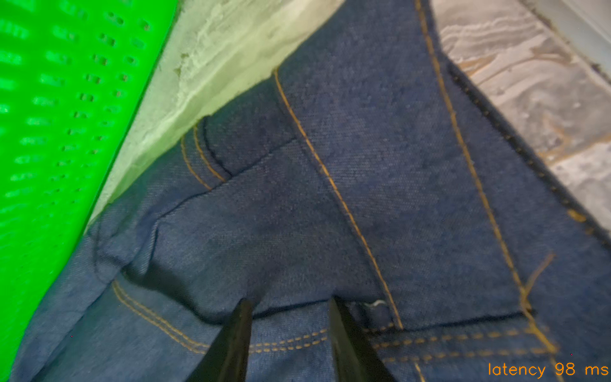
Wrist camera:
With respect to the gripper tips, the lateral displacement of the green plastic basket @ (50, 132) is 0.091 metres to the left.
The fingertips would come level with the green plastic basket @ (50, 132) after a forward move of 0.021 metres.
